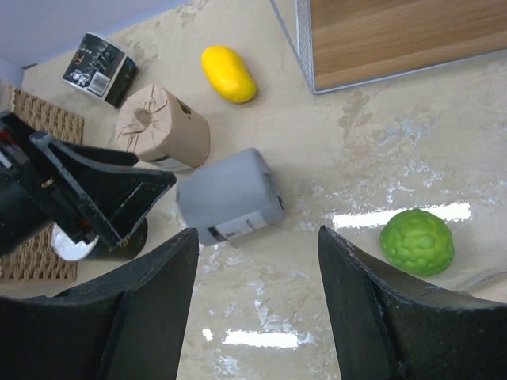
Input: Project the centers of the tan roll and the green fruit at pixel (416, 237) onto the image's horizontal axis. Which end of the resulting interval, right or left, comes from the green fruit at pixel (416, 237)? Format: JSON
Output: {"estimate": "right"}
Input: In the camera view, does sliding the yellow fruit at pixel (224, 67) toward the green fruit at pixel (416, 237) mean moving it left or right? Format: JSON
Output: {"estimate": "right"}
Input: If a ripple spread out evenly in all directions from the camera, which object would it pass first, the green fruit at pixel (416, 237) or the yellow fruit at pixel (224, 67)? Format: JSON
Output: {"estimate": "the green fruit"}
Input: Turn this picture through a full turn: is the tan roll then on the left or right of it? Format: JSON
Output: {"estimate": "left"}
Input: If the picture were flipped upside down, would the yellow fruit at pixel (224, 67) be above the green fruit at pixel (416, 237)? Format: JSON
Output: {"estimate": "no"}
